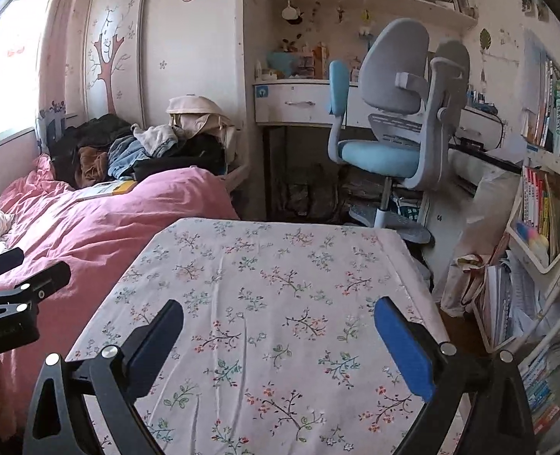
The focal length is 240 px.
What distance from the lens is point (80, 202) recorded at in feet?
1.951

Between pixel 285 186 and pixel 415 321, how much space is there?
3.840 ft

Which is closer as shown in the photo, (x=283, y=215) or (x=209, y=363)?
(x=209, y=363)

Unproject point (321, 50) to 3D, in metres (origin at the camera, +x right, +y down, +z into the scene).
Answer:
(0.254, -1.095, 1.146)

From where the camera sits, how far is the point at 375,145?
0.651 m

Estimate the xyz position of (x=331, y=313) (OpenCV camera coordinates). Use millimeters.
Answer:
(68, 114, 296)

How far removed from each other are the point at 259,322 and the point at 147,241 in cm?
32.0

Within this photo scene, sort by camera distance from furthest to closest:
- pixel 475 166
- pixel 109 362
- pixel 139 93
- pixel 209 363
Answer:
1. pixel 139 93
2. pixel 475 166
3. pixel 209 363
4. pixel 109 362

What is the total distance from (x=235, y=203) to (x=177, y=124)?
0.470m

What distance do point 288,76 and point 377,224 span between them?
2.908ft

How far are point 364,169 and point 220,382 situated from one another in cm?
65.4

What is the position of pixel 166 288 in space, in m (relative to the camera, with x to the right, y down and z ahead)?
(-0.179, 0.095, 0.334)

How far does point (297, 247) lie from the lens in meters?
0.428

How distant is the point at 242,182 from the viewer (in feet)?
3.484

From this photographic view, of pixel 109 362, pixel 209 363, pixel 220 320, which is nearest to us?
pixel 109 362

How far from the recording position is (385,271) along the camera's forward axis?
362 millimetres

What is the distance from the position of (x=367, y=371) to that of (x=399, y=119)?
0.660m

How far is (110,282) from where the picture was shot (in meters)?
0.344

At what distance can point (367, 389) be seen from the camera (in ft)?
0.634

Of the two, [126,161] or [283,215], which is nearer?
[126,161]

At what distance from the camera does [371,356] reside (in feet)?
0.756

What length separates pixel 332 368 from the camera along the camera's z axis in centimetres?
22.3

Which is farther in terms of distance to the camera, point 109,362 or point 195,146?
point 195,146
